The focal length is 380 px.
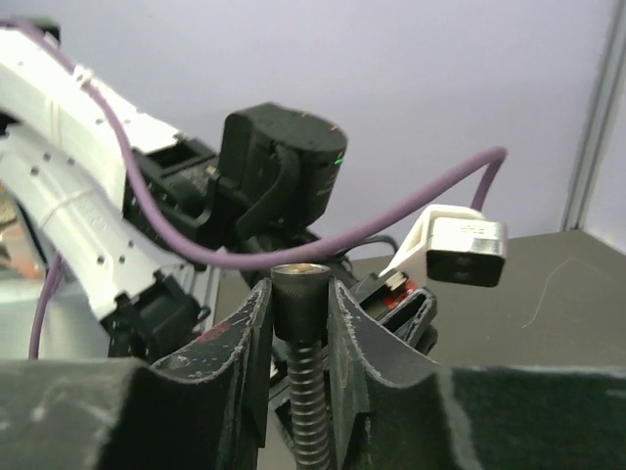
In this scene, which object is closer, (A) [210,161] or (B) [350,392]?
(B) [350,392]

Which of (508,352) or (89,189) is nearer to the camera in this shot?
(89,189)

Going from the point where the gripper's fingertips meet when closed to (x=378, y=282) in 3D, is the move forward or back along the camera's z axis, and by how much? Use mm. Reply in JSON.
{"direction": "forward", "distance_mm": 50}

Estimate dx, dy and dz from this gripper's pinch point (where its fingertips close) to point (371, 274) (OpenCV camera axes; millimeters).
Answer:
(35, -1, 54)

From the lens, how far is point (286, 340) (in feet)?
0.460

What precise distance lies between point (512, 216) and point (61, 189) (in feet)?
2.505

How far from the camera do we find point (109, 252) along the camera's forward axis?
1.228 feet

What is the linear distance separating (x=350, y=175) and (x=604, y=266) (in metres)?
0.454

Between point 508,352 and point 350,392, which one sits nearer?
point 350,392

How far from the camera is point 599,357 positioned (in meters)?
0.465

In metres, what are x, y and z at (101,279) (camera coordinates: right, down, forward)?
(-0.206, 0.040, 0.370)

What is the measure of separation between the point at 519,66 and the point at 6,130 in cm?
72.5

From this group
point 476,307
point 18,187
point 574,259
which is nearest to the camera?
point 18,187

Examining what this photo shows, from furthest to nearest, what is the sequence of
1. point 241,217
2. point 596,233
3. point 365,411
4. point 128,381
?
point 596,233
point 241,217
point 365,411
point 128,381

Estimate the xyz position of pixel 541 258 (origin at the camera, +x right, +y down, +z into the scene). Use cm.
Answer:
(40.3, 3.6, 66.9)

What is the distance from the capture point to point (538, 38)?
62.8 centimetres

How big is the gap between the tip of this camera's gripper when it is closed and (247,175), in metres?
0.095

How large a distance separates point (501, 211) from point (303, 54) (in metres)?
0.487

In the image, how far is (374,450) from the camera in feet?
0.206

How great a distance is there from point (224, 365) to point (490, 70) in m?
0.718

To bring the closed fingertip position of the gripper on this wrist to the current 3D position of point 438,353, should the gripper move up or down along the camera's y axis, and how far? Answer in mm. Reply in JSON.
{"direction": "down", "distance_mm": 128}

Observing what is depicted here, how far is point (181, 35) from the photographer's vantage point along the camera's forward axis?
1.836 ft

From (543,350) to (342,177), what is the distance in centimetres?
40.4

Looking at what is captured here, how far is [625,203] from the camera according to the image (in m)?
0.681

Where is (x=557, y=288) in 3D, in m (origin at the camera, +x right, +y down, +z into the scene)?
(0.381, 0.078, 0.593)

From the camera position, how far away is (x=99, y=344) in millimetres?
552

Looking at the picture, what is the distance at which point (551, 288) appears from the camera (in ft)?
1.948
